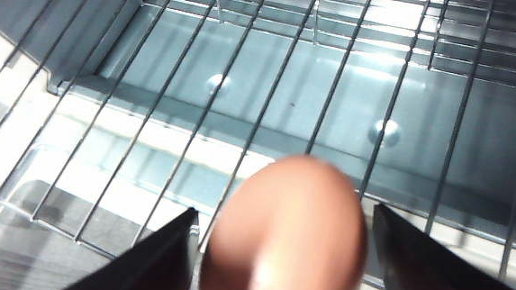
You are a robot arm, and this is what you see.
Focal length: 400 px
**How far is the egg from my fingertips?**
1.2 in.

